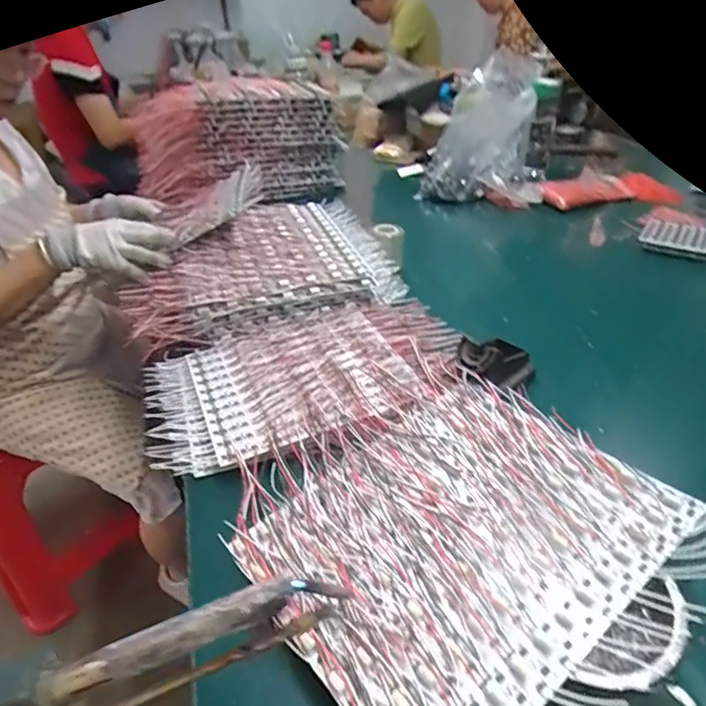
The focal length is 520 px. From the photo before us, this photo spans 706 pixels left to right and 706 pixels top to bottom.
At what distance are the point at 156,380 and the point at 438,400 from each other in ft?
1.063

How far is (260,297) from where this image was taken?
635 millimetres

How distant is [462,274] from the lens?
110.3 centimetres

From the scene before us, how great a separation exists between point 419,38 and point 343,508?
2.484 m

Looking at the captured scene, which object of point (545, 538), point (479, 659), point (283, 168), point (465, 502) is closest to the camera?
point (479, 659)

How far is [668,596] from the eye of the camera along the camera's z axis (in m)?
0.347

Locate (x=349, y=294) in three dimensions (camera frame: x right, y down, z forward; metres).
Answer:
(-0.005, -0.076, 0.666)

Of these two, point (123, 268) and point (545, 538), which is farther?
point (123, 268)

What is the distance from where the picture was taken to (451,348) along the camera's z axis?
1.955 feet

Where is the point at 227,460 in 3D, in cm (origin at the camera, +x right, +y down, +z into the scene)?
(-11.8, 10.2, 49.0)

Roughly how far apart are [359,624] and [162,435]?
28.7 cm

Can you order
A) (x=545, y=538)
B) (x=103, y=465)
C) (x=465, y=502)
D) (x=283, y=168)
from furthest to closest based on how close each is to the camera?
(x=283, y=168) → (x=103, y=465) → (x=465, y=502) → (x=545, y=538)

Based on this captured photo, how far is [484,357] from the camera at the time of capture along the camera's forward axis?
0.540 meters

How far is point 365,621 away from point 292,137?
2.995 ft

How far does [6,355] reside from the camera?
0.846m

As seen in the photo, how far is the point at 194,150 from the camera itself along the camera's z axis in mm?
960

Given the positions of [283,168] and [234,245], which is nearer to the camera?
[234,245]

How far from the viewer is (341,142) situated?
107.3cm

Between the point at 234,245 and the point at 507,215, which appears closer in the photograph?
the point at 234,245

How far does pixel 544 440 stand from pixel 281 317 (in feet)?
1.135

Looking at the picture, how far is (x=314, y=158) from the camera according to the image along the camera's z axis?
1.083 m

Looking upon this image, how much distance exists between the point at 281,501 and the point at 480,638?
0.196 m

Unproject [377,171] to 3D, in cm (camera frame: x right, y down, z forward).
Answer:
(7.0, -51.9, 147.3)
